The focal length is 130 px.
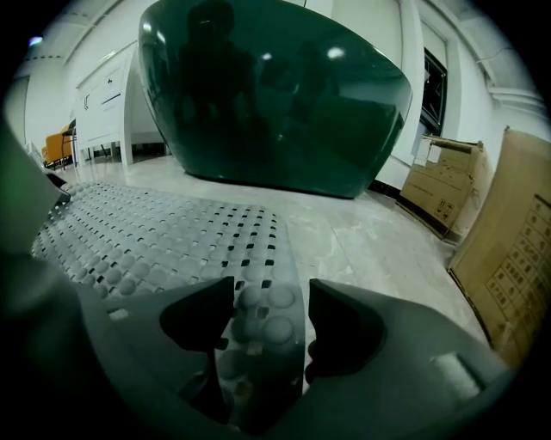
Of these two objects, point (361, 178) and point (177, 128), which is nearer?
point (177, 128)

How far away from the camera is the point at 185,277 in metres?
0.125

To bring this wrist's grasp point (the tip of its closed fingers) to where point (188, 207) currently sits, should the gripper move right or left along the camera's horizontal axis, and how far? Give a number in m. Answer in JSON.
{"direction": "left", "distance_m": 0.165}

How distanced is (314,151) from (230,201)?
0.870ft

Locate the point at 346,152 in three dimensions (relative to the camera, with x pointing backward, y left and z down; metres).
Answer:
(-0.337, -0.214, -0.196)

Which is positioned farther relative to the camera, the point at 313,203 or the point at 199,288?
the point at 313,203

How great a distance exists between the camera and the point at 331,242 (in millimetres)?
233

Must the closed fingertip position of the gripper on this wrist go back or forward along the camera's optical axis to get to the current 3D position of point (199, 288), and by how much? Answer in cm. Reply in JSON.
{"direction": "back", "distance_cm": 4.1}

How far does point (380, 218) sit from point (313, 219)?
0.312 meters

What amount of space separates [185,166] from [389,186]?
1331 millimetres

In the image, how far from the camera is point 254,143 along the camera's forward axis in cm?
31.2

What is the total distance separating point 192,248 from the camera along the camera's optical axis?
15.4cm

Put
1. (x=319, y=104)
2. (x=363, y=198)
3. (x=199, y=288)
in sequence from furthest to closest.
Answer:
(x=363, y=198)
(x=319, y=104)
(x=199, y=288)

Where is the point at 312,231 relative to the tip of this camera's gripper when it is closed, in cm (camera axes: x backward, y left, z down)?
(-14.6, -8.3, -2.5)

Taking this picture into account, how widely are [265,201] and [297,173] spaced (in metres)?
0.146

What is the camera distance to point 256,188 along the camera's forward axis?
1.289ft

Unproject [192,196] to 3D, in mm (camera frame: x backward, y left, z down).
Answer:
(-279, 197, -51)

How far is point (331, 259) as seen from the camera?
19.5 cm

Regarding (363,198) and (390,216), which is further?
(363,198)

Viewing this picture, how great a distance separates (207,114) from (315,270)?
1.326 ft

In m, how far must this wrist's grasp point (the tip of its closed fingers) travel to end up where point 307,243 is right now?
0.129

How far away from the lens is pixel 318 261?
0.188 m

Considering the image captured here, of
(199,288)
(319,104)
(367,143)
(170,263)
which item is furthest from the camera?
(367,143)

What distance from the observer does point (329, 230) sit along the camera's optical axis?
266mm

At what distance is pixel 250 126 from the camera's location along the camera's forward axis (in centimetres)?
28.0

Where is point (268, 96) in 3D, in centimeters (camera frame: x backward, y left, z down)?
(-22.9, 1.5, -27.2)

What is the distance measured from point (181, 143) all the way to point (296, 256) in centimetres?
43.3
